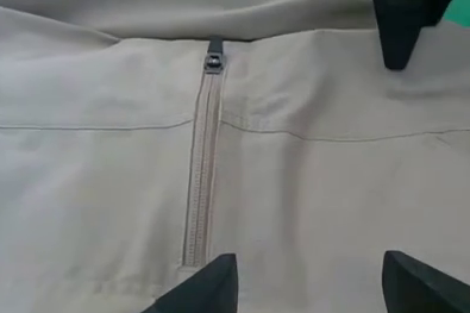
With the zipper at 208,96 as the reference, the khaki garment at 26,216 lies to the left in the picture.
Sliding the khaki garment at 26,216 over to the zipper at 208,96 would move it in the image in this vertical direction: up.
